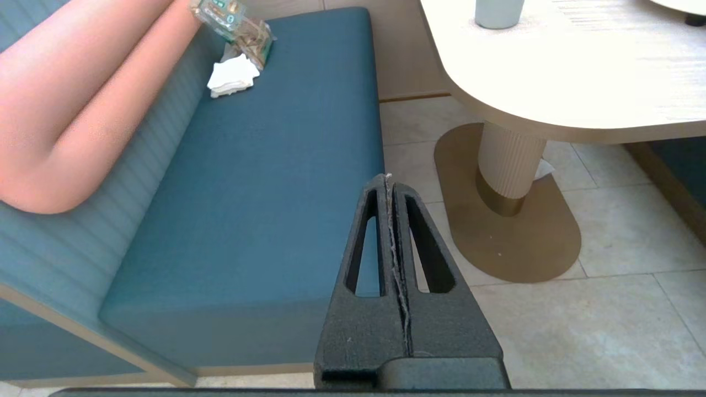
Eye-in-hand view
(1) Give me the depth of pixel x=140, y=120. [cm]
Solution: Roughly 74.1 cm.
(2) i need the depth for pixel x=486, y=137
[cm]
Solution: Roughly 109.8 cm.
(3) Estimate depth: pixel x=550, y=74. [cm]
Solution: Roughly 41.1 cm.
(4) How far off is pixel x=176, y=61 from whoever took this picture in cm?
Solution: Roughly 88.9 cm.
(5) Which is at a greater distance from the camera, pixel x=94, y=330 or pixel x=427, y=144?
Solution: Pixel x=427, y=144.
